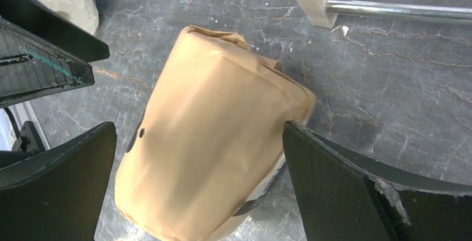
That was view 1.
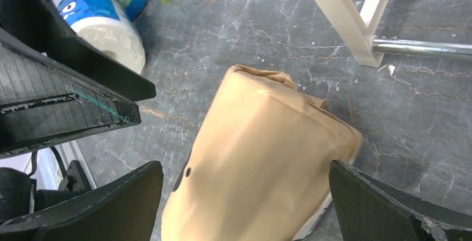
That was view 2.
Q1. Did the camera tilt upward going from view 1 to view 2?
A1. yes

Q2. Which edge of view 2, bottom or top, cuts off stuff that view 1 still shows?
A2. bottom

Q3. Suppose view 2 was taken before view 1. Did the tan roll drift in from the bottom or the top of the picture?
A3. the bottom

